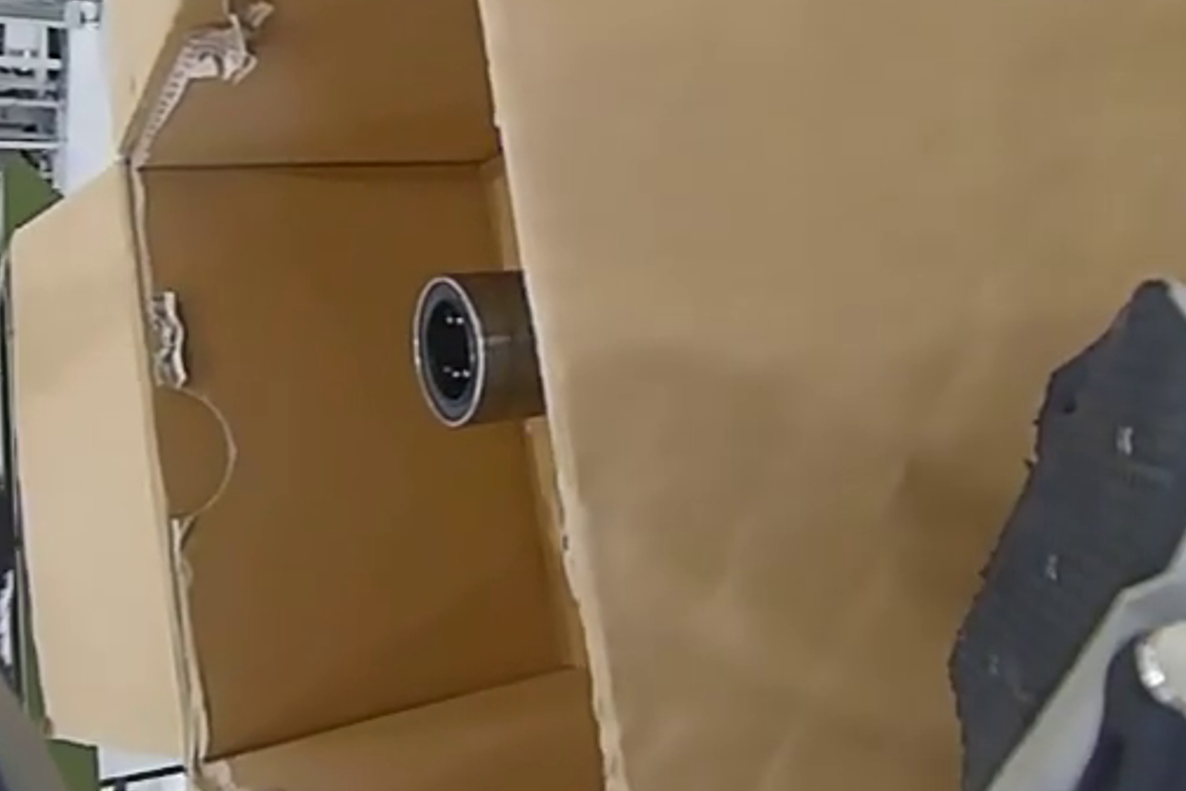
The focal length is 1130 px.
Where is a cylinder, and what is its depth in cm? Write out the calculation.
Location: (469, 321)
Opposite edges: (467, 276), (484, 426)
Size in the image = √((484 − 467)² + (426 − 276)²) = 151 px
Physical size ≈ 5.0 cm
Depth = focal length × physical size ÷ size in the image = 1130 × 5.0 ÷ 151 = 37.4 cm
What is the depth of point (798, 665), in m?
0.131
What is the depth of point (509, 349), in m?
0.368
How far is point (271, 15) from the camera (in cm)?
31.9
